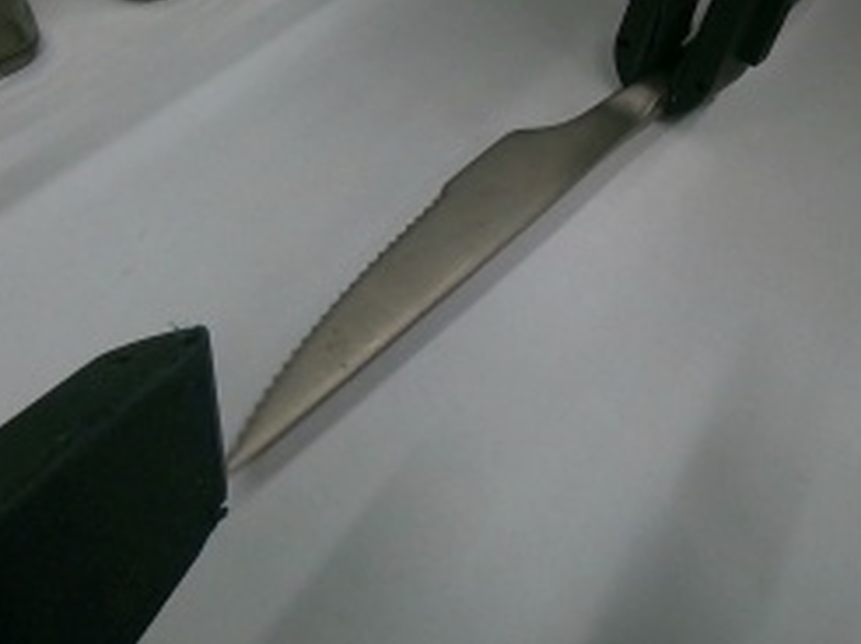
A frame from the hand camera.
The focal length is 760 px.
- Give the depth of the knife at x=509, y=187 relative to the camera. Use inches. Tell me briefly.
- The camera sees the knife at x=509, y=187 at a depth of 6.6 in.
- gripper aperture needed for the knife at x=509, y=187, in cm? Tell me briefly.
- The estimated width of the knife at x=509, y=187 is 1.6 cm.
